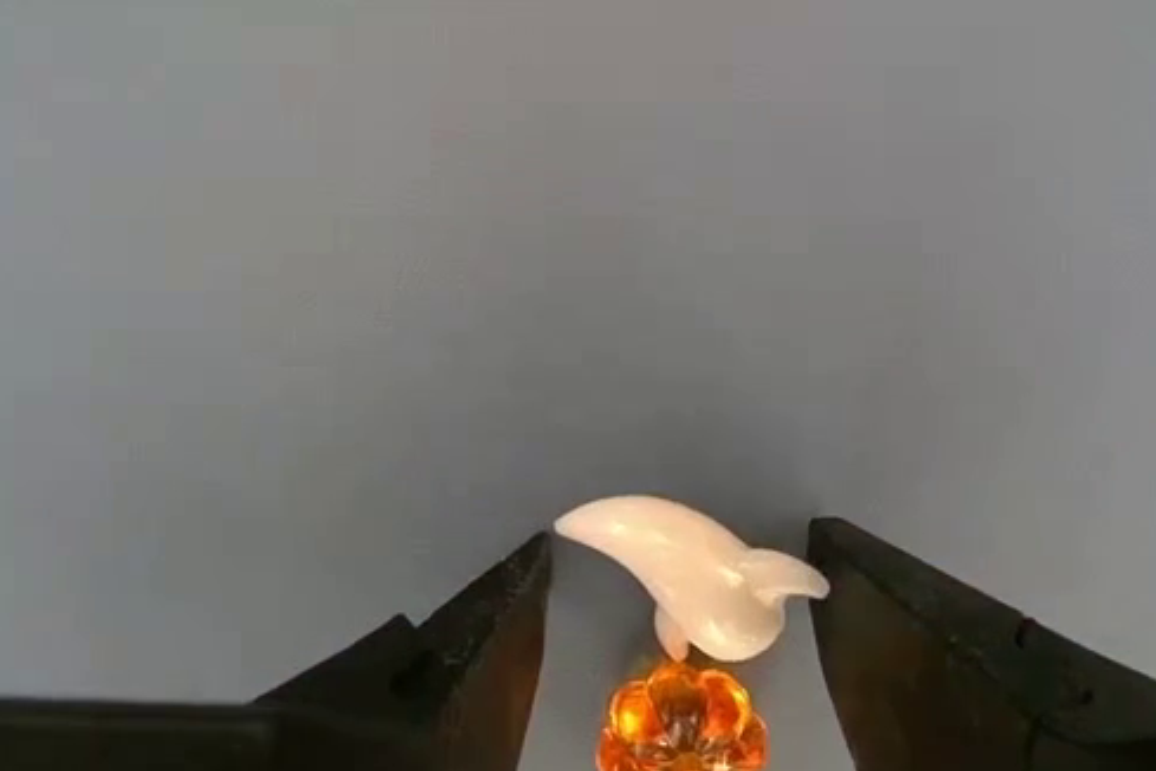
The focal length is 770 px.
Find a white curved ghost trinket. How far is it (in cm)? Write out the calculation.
Pixel: (689, 575)
Edge pixels: (557, 523), (781, 629)
Span in pixels = sqrt((781 - 557)**2 + (629 - 523)**2) = 248 px
Physical span ~ 3.1 cm
Depth = focal length * physical span / span in pixels = 770 * 3.1 / 248 = 9.6 cm
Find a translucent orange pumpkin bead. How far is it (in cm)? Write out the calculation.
Pixel: (682, 743)
Edge pixels: (603, 728), (762, 765)
Span in pixels = sqrt((762 - 603)**2 + (765 - 728)**2) = 163 px
Physical span ~ 2.1 cm
Depth = focal length * physical span / span in pixels = 770 * 2.1 / 163 = 9.9 cm
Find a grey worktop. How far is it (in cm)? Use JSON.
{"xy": [533, 249], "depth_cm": 9.8}
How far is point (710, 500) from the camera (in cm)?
10.7
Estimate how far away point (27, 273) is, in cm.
9.5
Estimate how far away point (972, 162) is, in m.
0.100
